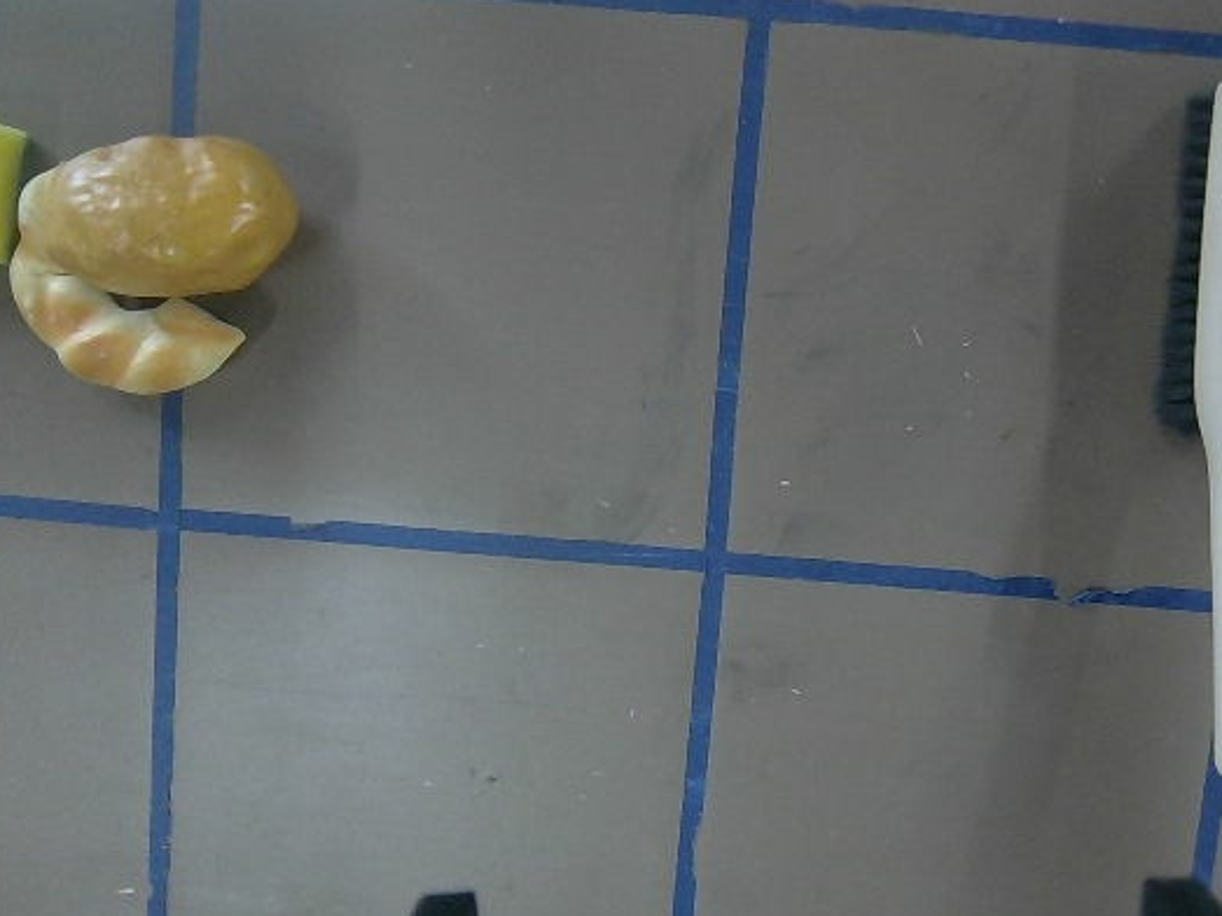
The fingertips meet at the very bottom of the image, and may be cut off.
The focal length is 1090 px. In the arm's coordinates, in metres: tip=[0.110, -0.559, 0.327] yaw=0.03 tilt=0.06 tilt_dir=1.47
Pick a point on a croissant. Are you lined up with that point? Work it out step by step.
Croissant: pixel (169, 218)
Going straight down, the gripper lands at: (751, 613)
Offset right in the picture ~ -0.221 m
Offset up in the picture ~ 0.165 m
Picture right, in the arm's axes = (cos(yaw), sin(yaw)) = (cos(0.03), sin(0.03)) = (1.000, 0.030)
Picture up, in the arm's axes = (-sin(yaw), cos(yaw)) = (-0.030, 1.000)
Move = offset right * picture right + offset up * picture up = -0.221 * (1.000, 0.030) + 0.165 * (-0.030, 1.000) = (-0.226, 0.158) m
Goal = tip + move = (0.110, -0.559) + (-0.226, 0.158) = (-0.116, -0.401) m
Distance to move = sqrt((-0.226)**2 + 0.158**2) = 0.276 m
Lined up (within 0.02 m)? 0.276 >= 0.02, so no
